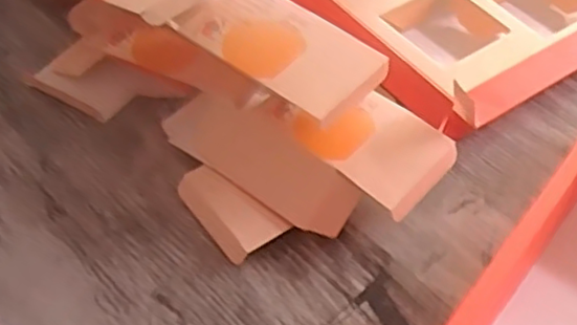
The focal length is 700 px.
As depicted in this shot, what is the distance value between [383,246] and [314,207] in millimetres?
61

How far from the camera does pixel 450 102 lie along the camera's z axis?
545mm

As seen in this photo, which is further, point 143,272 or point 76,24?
point 76,24

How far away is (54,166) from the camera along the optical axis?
1.824 feet

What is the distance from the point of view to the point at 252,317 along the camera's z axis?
0.480m

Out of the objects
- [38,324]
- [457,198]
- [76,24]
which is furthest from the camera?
[76,24]

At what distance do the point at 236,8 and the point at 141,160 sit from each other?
0.142 m

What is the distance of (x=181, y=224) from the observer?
0.523 meters

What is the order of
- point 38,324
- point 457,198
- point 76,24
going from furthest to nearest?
point 76,24 > point 457,198 > point 38,324

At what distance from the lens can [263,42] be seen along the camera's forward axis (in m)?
0.510

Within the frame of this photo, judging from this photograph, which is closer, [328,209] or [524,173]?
[328,209]

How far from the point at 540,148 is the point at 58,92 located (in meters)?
0.405

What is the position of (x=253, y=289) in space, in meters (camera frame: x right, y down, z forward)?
(-0.023, 0.088, 0.493)

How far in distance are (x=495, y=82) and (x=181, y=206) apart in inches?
10.80

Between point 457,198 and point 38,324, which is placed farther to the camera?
point 457,198

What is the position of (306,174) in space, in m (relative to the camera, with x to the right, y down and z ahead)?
(0.014, 0.009, 0.504)

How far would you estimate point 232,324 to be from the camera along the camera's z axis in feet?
1.563

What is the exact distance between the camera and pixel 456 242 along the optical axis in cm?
51.5

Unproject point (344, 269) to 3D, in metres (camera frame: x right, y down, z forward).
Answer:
(0.041, 0.077, 0.503)

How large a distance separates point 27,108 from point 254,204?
21.8 centimetres

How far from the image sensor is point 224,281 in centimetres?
49.6

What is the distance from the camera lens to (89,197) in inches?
21.03

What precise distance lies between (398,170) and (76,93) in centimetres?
28.8
